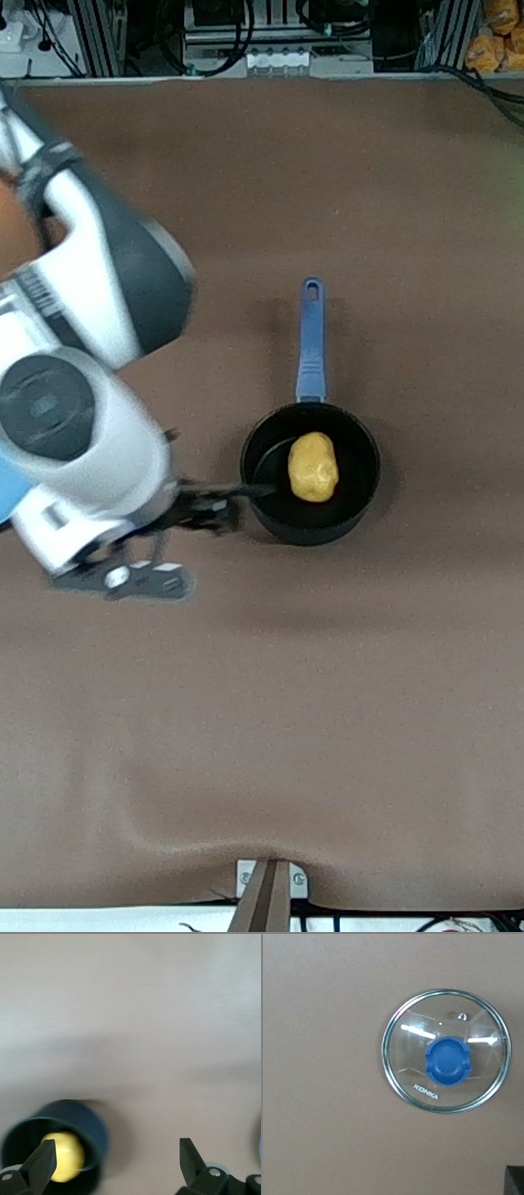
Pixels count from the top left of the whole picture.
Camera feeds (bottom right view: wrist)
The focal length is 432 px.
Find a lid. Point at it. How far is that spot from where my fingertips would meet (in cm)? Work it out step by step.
Where the fingertips would meet: pixel (378, 1190), depth ≈ 16.4 cm
Lid: pixel (445, 1050), depth ≈ 53.0 cm
Ahead = object depth − fingertip depth = 53.0 − 16.4 = 36.6 cm
Right of the fingertips ≈ 6.0 cm
Down from the fingertips ≈ -3.5 cm
Straight-line distance = √(ahead² + right² + down²) = √(36.6² + 6.0² + (-3.5)²) = 37.3 cm
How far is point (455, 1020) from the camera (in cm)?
58.0
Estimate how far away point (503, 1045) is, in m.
0.583
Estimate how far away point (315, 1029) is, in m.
0.586
